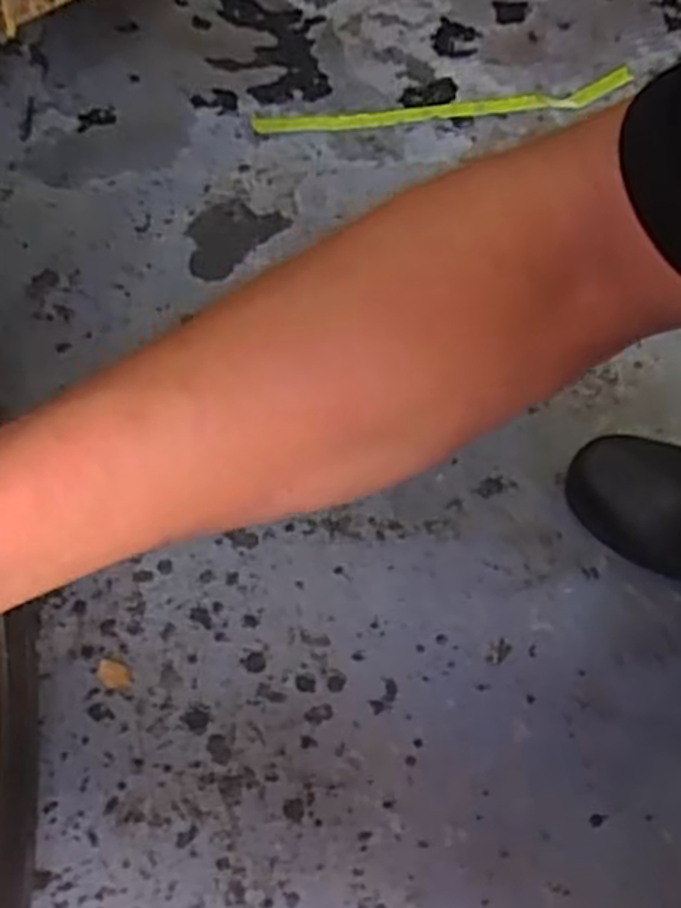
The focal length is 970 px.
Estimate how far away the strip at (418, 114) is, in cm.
97.4
